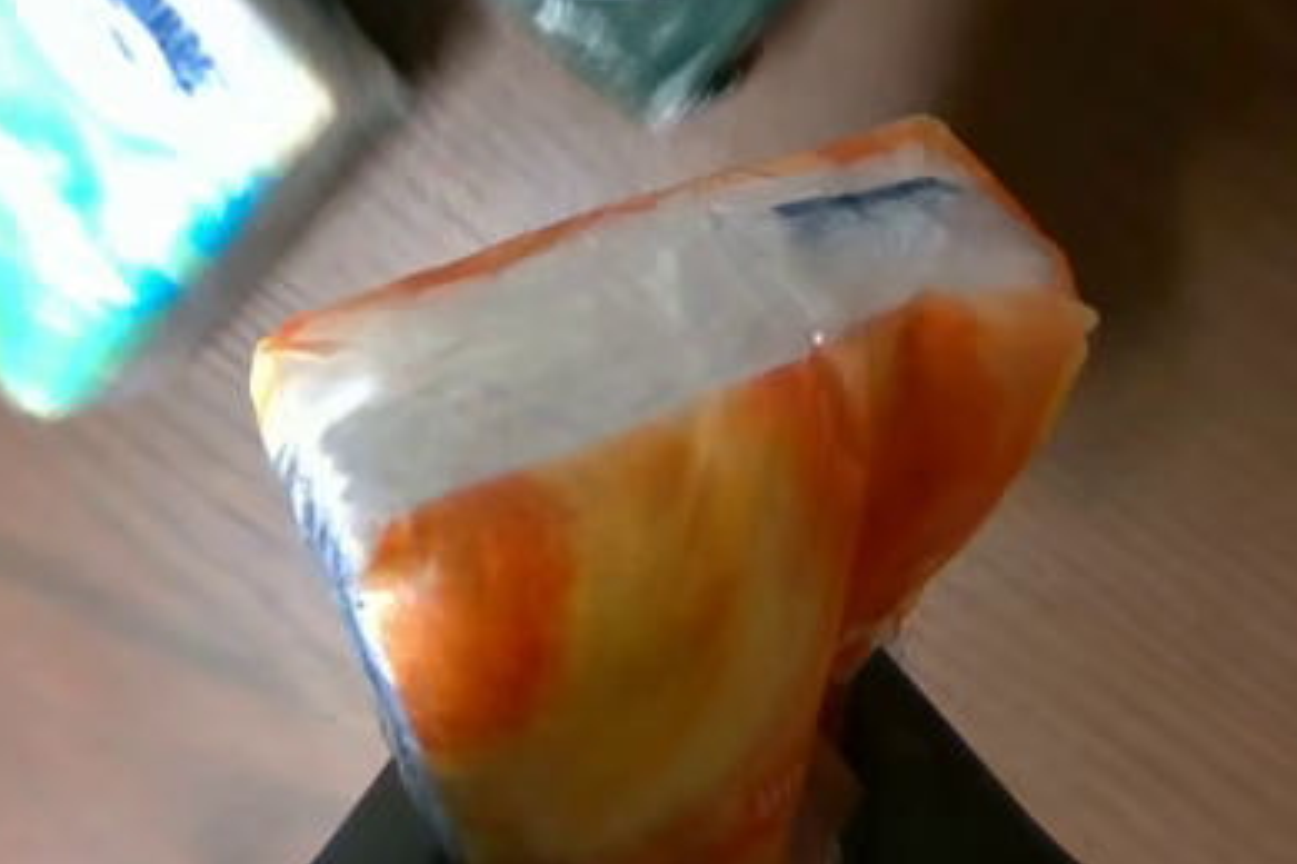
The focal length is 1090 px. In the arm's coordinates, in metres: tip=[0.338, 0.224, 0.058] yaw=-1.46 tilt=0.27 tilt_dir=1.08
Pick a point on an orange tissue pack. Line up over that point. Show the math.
Orange tissue pack: pixel (651, 438)
Spot straight below the gripper: (755, 452)
Error right in the picture: about 0.005 m, after correcting for the viewing angle (in raw pixels, the point is left of the landing spot)
Error up in the picture: about 0.037 m
Picture right, in the arm's axes = (cos(yaw), sin(yaw)) = (cos(-1.46), sin(-1.46)) = (0.111, -0.994)
Picture up, in the arm's axes = (-sin(yaw), cos(yaw)) = (0.994, 0.111)
Move = error right * picture right + error up * picture up = 0.005 * (0.111, -0.994) + 0.037 * (0.994, 0.111) = (0.037, -0.001) m
New position = tip + move = (0.338, 0.224) + (0.037, -0.001) = (0.375, 0.223) m
Length of the move = sqrt(0.037^2 + (-0.001)^2) = 0.037 m
Lined up already (within 0.02 m)? 0.037 >= 0.02, so no
